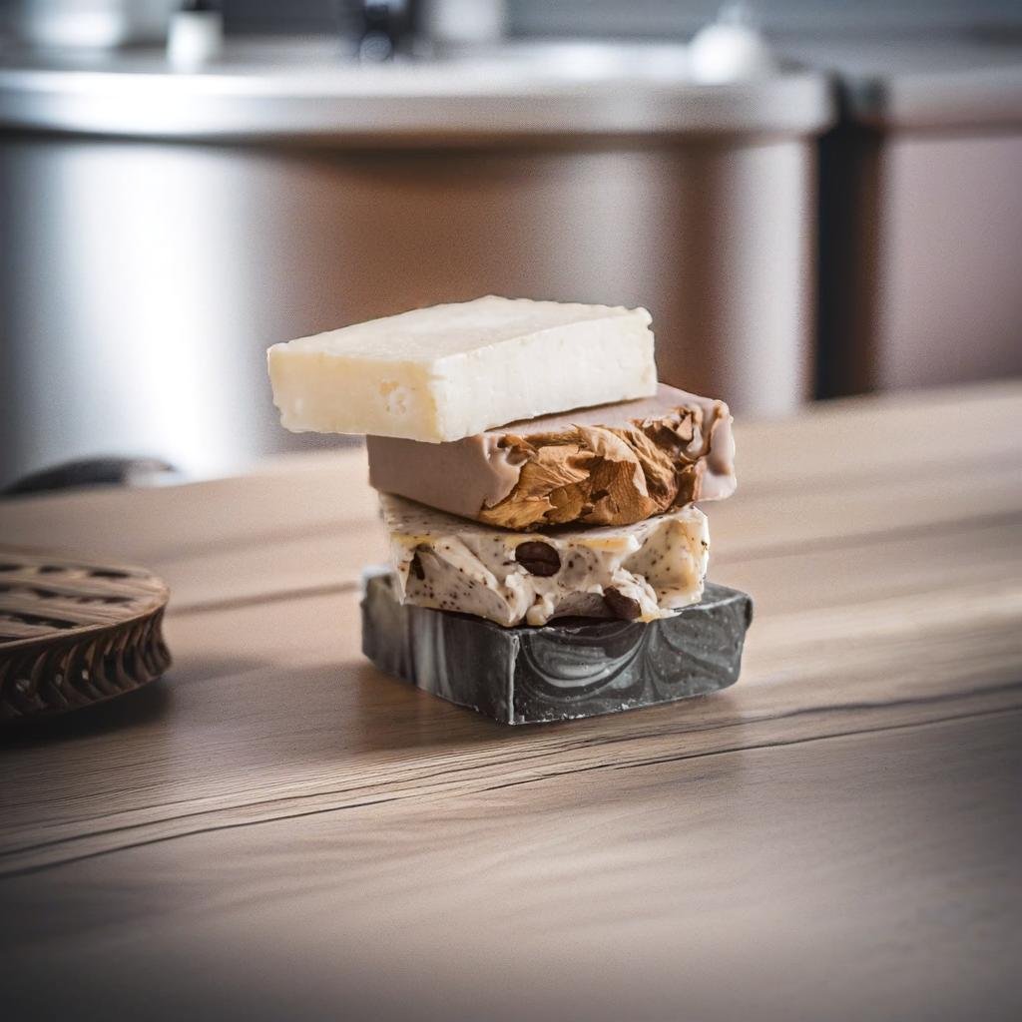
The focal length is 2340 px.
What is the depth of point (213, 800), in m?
0.497
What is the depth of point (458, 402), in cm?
52.4
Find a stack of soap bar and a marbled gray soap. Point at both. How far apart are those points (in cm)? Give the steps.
Stack of soap bar: pixel (530, 505), depth ≈ 53.1 cm
Marbled gray soap: pixel (555, 657), depth ≈ 53.2 cm
Offset across the image ≈ 3.5 cm
Depth offset = 53.2 − 53.1 = 0.1 cm
Straight-line distance = √(offset across the image² + depth offset²) = √(3.5² + 0.1²) = 3.5 cm
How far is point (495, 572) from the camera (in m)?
0.531
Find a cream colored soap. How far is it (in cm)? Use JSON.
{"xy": [461, 369], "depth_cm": 52.3}
